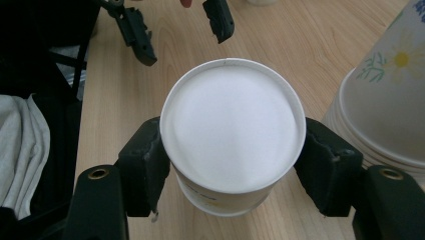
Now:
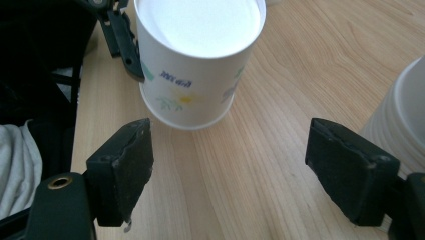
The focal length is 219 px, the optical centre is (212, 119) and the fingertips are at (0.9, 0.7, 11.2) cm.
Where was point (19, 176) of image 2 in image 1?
[32, 140]
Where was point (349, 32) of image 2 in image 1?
[331, 36]
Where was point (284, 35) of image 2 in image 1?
[275, 34]
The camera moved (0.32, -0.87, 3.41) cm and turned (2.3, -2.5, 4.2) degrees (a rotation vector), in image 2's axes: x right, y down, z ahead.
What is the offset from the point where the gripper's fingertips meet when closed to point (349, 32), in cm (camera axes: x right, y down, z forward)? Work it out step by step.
In image 1: (331, 36)
Lens distortion: small, but the parallax is too slight for a reliable depth
Depth by eye ≈ 24.8 cm
Right of the camera ≈ 15.7 cm
Down from the camera ≈ -10.0 cm
Offset = (right, down, depth) − fingertips = (15.7, -10.0, 24.8) − (0.9, 0.7, 11.2) = (14.8, -10.7, 13.6) cm
Is that point where the fingertips would close? no
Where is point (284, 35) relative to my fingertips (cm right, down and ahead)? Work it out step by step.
In image 1: (275, 34)
Lens distortion: small
Without the rotation = (275, 34) rotated by (-2.3, 2.5, -4.2) degrees = (278, 38)
Shift in x = 278 − 284 = -6 px, too small to triangulate
Depth by eye ≈ 27.0 cm
Right of the camera ≈ 9.0 cm
Down from the camera ≈ -10.5 cm
Offset = (right, down, depth) − fingertips = (9.0, -10.5, 27.0) − (0.9, 0.7, 11.2) = (8.1, -11.2, 15.8) cm
Is that point where the fingertips would close? no
